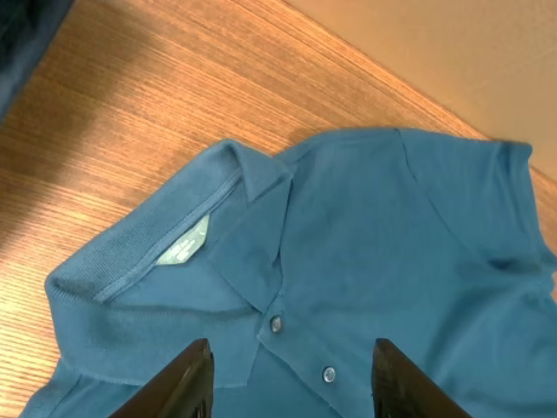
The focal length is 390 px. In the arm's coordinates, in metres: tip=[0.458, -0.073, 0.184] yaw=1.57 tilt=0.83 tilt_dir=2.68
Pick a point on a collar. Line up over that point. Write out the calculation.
Collar: at (119, 341)
Where the gripper would land: (165, 336)
Error right in the picture ≈ -0.028 m
Error up in the picture ≈ -0.003 m
Picture right, in the arm's axes = (cos(yaw), sin(yaw)) = (cos(1.57), sin(1.57)) = (0.001, 1.000)
Picture up, in the arm's axes = (-sin(yaw), cos(yaw)) = (-1.000, 0.001)
Move = error right · picture right + error up · picture up = -0.028 · (0.001, 1.000) + (-0.003) · (-1.000, 0.001) = (0.003, -0.028) m
Target = tip + move = (0.458, -0.073) + (0.003, -0.028) = (0.461, -0.101) m
Length of the move = √(0.003² + (-0.028)²) = 0.028 m
Lined up to begin with (within 0.02 m)? 0.028 ≥ 0.02, so no
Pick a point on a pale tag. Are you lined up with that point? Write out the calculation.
Pale tag: at (189, 242)
Where the gripper would land: (165, 336)
Error right in the picture ≈ 0.011 m
Error up in the picture ≈ 0.064 m
Picture right, in the arm's axes = (cos(yaw), sin(yaw)) = (cos(1.57), sin(1.57)) = (0.001, 1.000)
Picture up, in the arm's axes = (-sin(yaw), cos(yaw)) = (-1.000, 0.001)
Move = error right · picture right + error up · picture up = 0.011 · (0.001, 1.000) + 0.064 · (-1.000, 0.001) = (-0.064, 0.011) m
Target = tip + move = (0.458, -0.073) + (-0.064, 0.011) = (0.394, -0.062) m
Length of the move = √((-0.064)² + 0.011²) = 0.065 m
Lined up (within 0.02 m)? 0.065 ≥ 0.02, so no
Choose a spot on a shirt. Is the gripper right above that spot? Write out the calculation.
Shirt: at (374, 242)
Where the gripper would land: (165, 336)
Error right in the picture ≈ 0.174 m
Error up in the picture ≈ 0.081 m
Picture right, in the arm's axes = (cos(yaw), sin(yaw)) = (cos(1.57), sin(1.57)) = (0.001, 1.000)
Picture up, in the arm's axes = (-sin(yaw), cos(yaw)) = (-1.000, 0.001)
Move = error right · picture right + error up · picture up = 0.174 · (0.001, 1.000) + 0.081 · (-1.000, 0.001) = (-0.081, 0.174) m
Target = tip + move = (0.458, -0.073) + (-0.081, 0.174) = (0.377, 0.101) m
Length of the move = √((-0.081)² + 0.174²) = 0.192 m
Lined up (within 0.02 m)? 0.192 ≥ 0.02, so no
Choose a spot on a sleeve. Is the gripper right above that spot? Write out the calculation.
Sleeve: at (471, 171)
Where the gripper would land: (165, 336)
Error right in the picture ≈ 0.307 m
Error up in the picture ≈ 0.174 m
Picture right, in the arm's axes = (cos(yaw), sin(yaw)) = (cos(1.57), sin(1.57)) = (0.001, 1.000)
Picture up, in the arm's axes = (-sin(yaw), cos(yaw)) = (-1.000, 0.001)
Move = error right · picture right + error up · picture up = 0.307 · (0.001, 1.000) + 0.174 · (-1.000, 0.001) = (-0.174, 0.307) m
Target = tip + move = (0.458, -0.073) + (-0.174, 0.307) = (0.284, 0.234) m
Length of the move = √((-0.174)² + 0.307²) = 0.353 m
Lined up (within 0.02 m)? 0.353 ≥ 0.02, so no
